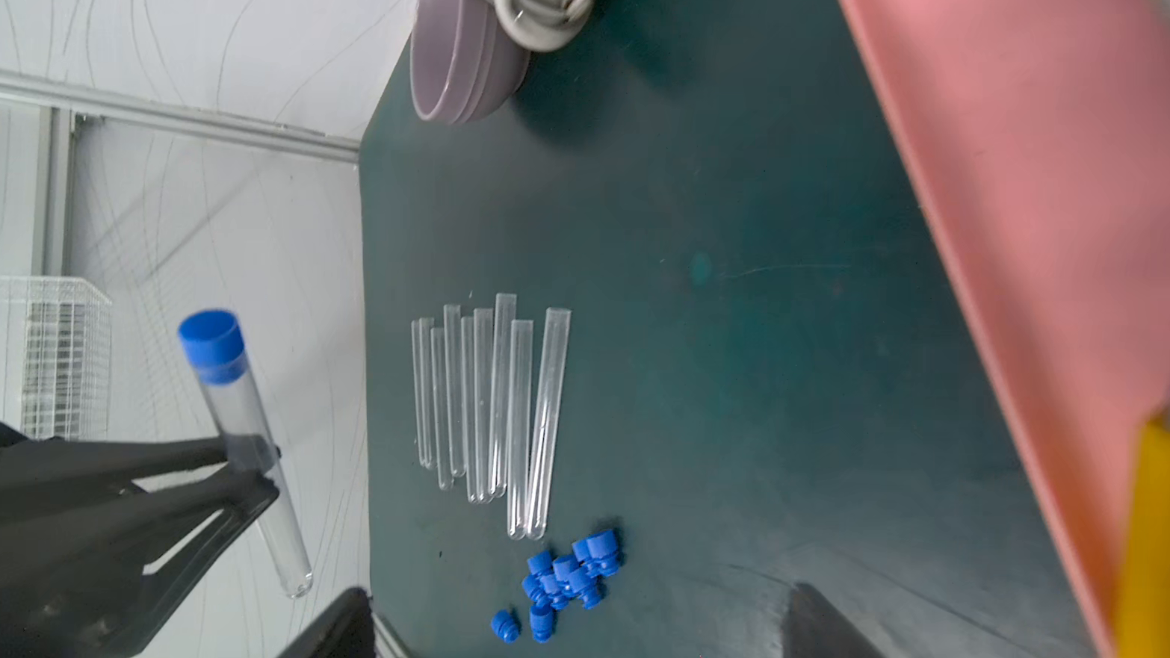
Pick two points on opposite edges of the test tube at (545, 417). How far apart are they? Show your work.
Physical size ≈ 15.4 cm
Edges: (531, 537), (559, 308)
Apparent size = √((559 − 531)² + (537 − 308)²) = 231 px
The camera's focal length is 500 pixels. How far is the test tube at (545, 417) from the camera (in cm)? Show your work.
Distance from the camera = focal length × physical size ÷ apparent size = 500 × 15.4 ÷ 231 = 33.3 cm
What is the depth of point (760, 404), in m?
0.21
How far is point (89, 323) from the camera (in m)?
0.69
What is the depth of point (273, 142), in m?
0.82
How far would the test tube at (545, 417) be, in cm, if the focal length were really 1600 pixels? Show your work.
Distance from the camera = focal length × physical size ÷ apparent size = 1600 × 15.4 ÷ 231 = 106.7 cm
